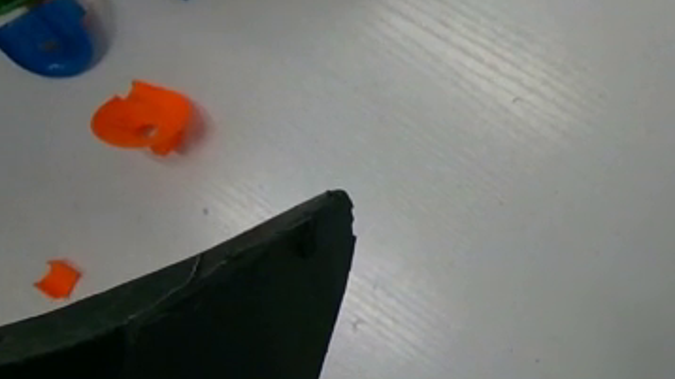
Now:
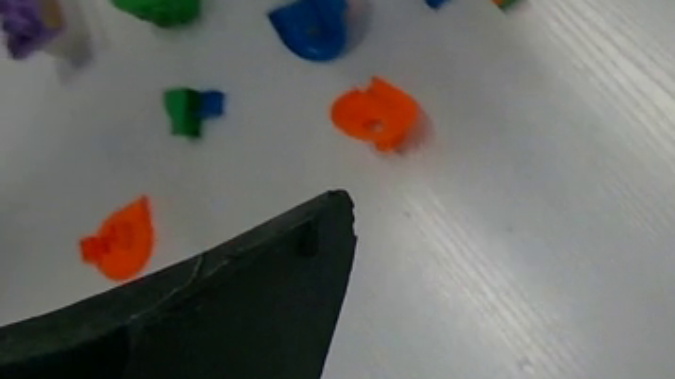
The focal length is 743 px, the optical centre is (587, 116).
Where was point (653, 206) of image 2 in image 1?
[448, 147]
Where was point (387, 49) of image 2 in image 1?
[142, 50]
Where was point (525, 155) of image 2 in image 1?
[314, 126]
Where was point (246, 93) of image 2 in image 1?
out of view
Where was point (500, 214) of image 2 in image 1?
[302, 189]
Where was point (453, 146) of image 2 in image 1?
[237, 133]
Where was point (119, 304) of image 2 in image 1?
on the gripper
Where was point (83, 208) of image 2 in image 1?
out of view
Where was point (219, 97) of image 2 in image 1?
out of view
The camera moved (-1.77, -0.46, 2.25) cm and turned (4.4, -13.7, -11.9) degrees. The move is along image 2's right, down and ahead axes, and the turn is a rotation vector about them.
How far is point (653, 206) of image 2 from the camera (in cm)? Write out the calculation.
Same point in image 1: (448, 147)
Lens distortion: small
Corrected for the turn = (448, 147) rotated by (-4.4, 13.7, 11.9) degrees = (617, 193)
Parallax in x = 617 - 653 = -36 px
Pixels from centre = 617 - 587 = 30 px
Depth = (focal length × move right - pixels from centre × move ahead) / parallax = (743 × (-1.77) - 30 × 2.25) / (-36) = (-1315.11 - 67.5) / (-36) = -1382.61 / (-36) = 38.4 cm
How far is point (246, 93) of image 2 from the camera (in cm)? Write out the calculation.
Same point in image 1: out of view, so can't triangulate
Estimated depth ≈ 46.6 cm
